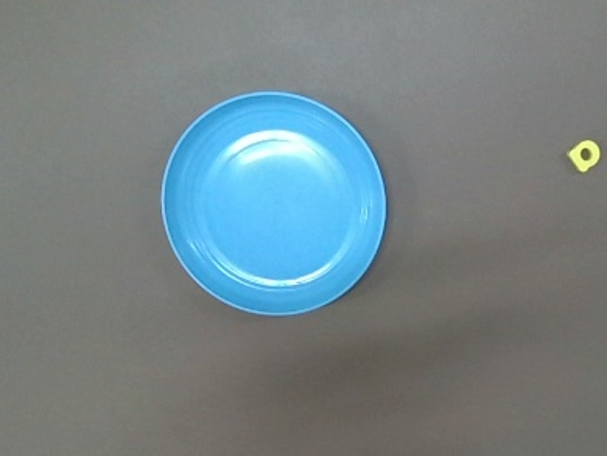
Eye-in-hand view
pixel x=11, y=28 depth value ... 56.7 cm
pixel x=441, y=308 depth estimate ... 56.6 cm
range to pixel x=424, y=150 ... 54.8 cm
